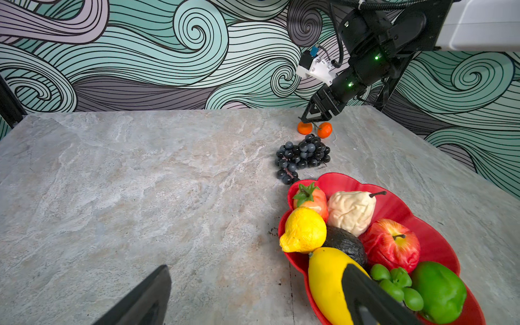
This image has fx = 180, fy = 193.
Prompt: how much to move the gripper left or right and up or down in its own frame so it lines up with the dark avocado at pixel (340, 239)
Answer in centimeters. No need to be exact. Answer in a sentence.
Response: The in-plane displacement from the gripper axis to the dark avocado at pixel (340, 239) amounts to 11 centimeters to the right and 11 centimeters down.

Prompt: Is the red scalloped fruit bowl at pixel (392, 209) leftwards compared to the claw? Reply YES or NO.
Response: NO

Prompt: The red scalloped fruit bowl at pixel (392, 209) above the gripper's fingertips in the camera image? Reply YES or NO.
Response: YES.

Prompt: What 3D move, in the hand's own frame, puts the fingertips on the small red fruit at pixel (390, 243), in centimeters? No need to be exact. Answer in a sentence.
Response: In gripper coordinates, the offset from the fingertips to the small red fruit at pixel (390, 243) is 18 centimeters to the right, 11 centimeters down and 11 centimeters forward.

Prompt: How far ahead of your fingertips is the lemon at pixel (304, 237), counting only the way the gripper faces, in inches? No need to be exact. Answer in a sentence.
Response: Looking down the gripper's axis, the fingertips are behind the lemon at pixel (304, 237) by 4 inches.

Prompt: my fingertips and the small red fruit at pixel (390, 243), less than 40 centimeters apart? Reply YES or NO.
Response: YES

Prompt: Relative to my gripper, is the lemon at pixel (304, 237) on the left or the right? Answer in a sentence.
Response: Relative to the end effector, the lemon at pixel (304, 237) falls on the right.

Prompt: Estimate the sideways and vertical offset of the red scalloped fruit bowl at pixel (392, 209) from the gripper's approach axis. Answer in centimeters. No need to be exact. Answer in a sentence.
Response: Aligning the claw with the red scalloped fruit bowl at pixel (392, 209) in the end effector's frame takes 24 centimeters to the right and 12 centimeters down.

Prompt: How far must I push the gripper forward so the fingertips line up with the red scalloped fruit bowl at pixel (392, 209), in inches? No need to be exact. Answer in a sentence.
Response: The approach depth from the fingertips to the red scalloped fruit bowl at pixel (392, 209) is about 8 inches.

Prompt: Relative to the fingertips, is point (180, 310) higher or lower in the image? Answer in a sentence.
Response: Point (180, 310) is lower in the image.

